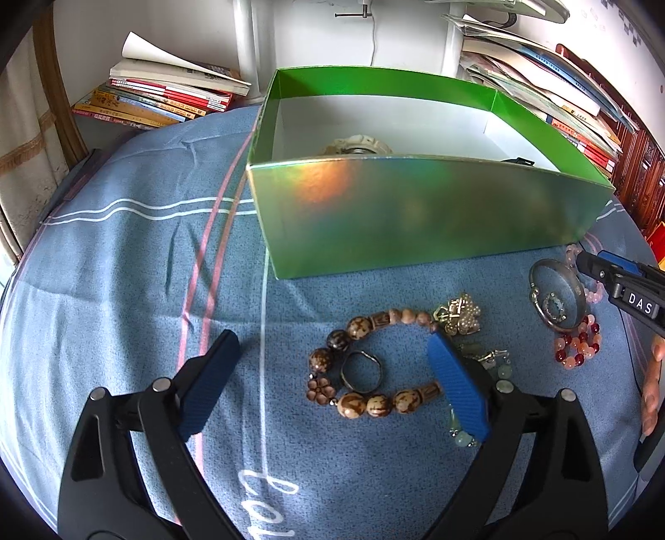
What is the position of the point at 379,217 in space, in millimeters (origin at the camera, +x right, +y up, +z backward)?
(20, 20, -108)

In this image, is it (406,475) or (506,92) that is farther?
(506,92)

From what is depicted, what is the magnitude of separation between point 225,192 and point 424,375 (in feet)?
0.617

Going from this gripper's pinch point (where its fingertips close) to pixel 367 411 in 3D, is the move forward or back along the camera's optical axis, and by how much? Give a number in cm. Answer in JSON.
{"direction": "back", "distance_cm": 3.7}

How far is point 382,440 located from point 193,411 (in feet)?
0.254

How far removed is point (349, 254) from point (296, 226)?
0.034m

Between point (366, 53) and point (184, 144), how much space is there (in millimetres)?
360

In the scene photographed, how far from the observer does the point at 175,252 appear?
0.497ft

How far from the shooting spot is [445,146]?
0.793 feet

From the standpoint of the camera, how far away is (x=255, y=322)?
0.125 metres

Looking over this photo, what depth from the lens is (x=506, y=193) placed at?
0.102 m

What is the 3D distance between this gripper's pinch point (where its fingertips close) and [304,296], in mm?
23

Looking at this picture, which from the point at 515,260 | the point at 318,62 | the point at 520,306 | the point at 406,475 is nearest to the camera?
the point at 406,475

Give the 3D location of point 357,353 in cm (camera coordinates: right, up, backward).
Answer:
(1.2, -4.2, -11.5)

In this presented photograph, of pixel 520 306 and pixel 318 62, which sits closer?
pixel 520 306

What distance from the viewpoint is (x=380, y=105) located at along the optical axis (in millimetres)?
242

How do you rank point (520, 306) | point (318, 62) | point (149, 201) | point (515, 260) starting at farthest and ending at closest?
point (318, 62) → point (149, 201) → point (515, 260) → point (520, 306)

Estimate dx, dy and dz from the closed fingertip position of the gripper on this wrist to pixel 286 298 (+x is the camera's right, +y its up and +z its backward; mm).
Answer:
(-24, 16, -3)

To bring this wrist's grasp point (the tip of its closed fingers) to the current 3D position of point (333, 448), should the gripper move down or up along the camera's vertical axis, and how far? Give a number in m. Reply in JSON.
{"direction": "down", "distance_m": 0.044}

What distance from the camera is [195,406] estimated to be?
6.7 cm

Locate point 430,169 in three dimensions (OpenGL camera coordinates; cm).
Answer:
(3.8, 3.7, -8.9)

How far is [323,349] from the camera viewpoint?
112 millimetres

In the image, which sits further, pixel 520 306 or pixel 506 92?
pixel 506 92

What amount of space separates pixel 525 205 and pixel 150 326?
0.225 metres

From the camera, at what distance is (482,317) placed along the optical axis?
12.5 cm

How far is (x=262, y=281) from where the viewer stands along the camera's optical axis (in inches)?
5.50

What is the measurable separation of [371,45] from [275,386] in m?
0.523
